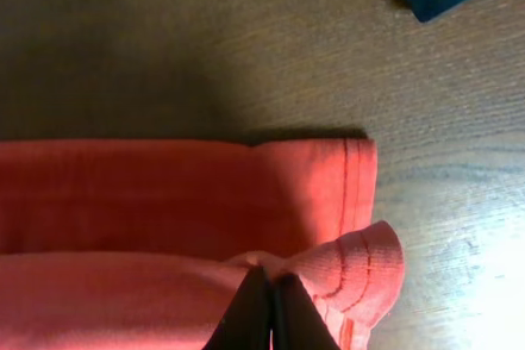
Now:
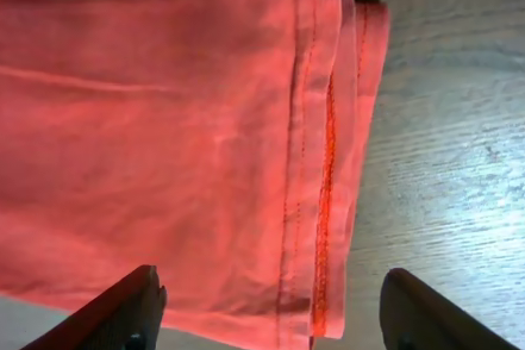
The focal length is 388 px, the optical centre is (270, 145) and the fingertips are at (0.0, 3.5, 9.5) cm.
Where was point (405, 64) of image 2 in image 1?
[392, 180]
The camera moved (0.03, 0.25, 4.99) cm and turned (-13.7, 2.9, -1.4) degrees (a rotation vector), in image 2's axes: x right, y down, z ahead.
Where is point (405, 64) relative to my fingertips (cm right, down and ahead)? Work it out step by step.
In image 1: (392, 180)
Lens distortion: small
Without the rotation = (392, 180) rotated by (13.7, -2.9, 1.4) degrees = (372, 90)
Disparity in x = 372 - 405 = -33 px
Pixels from centre = 372 - 270 = 102 px
Depth = (focal length · move right - pixels from centre · move ahead) / disparity = (388 · 0.03 - 102 · 4.99) / (-33) = (11.64 - 508.98) / (-33) = -497.34 / (-33) = 15.1 cm
Right of the camera = (x - centre x) · depth / focal length = (405 - 270) · 15.1 / 388 = 5.3 cm
Down from the camera = (y - centre y) · depth / focal length = (64 - 145) · 15.1 / 388 = -3.2 cm
Offset = (right, down, depth) - fingertips = (5.3, -3.2, 15.1) - (0.0, 3.5, 9.5) = (5.3, -6.7, 5.6) cm
Between the fingers? no
